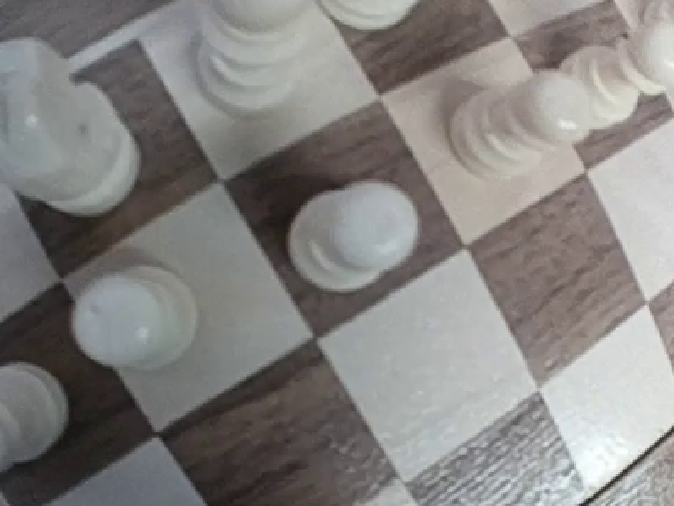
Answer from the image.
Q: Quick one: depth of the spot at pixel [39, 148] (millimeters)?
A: The depth is 53 millimeters.
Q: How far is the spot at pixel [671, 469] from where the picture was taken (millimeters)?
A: Estimated at 105 millimeters.
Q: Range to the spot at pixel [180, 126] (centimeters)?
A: About 9.0 centimeters from the camera.
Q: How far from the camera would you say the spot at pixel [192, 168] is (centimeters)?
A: Looks like 9.0 centimeters.
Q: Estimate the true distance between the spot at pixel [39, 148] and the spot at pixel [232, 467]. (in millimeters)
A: Roughly 60 millimeters.
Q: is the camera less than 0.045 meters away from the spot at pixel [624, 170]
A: No.
